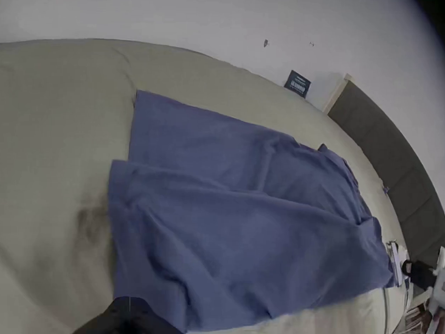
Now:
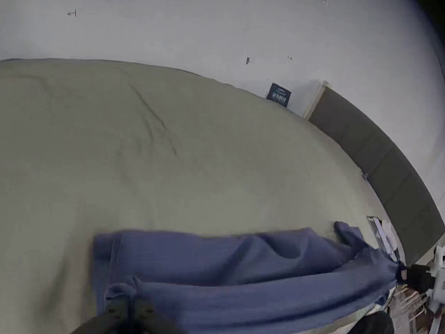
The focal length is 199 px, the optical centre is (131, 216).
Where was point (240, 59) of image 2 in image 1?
[257, 41]
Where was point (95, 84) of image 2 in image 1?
[76, 72]
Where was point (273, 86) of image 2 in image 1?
[292, 73]
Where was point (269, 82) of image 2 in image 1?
[288, 68]
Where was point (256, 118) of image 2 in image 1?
[282, 118]
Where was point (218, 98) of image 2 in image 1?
[236, 88]
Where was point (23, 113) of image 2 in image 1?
out of view
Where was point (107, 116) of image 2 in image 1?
[81, 127]
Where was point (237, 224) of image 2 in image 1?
[258, 325]
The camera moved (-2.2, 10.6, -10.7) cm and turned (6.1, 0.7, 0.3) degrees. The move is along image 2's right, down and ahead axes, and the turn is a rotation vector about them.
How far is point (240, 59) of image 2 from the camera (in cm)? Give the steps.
In image 1: (257, 41)
Lens distortion: too large to triangulate
Depth by eye ≈ 77.5 cm
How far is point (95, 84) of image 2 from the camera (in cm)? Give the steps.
In image 1: (76, 72)
Lens distortion: too large to triangulate
Depth by eye ≈ 47.5 cm
